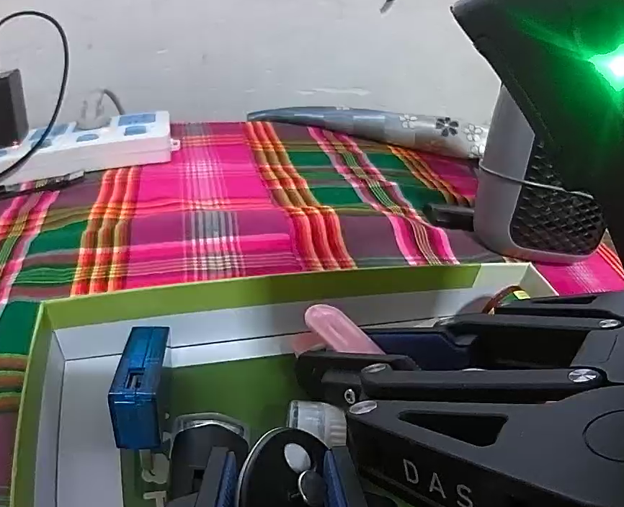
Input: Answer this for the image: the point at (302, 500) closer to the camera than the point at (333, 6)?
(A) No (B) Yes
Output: (B)
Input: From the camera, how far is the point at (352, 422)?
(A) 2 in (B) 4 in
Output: (B)
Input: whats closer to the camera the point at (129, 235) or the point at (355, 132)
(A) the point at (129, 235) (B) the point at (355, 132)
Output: (A)
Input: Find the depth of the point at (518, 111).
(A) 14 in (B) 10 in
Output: (B)
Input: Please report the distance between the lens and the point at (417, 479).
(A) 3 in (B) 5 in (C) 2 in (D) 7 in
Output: (A)
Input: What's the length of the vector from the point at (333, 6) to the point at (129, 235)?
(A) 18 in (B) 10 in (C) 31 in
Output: (A)
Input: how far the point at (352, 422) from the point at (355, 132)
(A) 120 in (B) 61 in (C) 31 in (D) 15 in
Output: (D)
